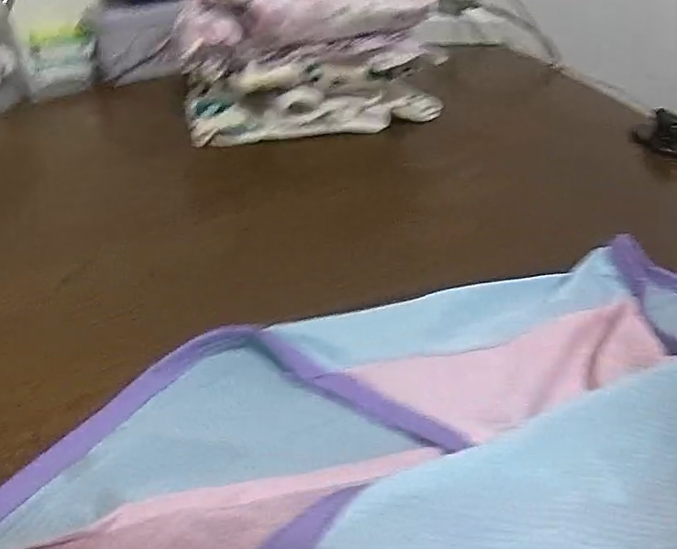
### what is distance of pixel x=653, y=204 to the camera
about 0.444 m

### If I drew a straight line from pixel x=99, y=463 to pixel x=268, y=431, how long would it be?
about 0.060 m

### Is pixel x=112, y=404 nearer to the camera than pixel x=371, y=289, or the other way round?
pixel x=112, y=404

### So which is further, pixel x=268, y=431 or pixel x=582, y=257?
pixel x=582, y=257

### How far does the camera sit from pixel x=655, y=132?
about 0.550 m

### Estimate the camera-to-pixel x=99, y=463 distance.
about 0.213 m

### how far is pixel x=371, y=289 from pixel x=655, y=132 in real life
about 0.379 m

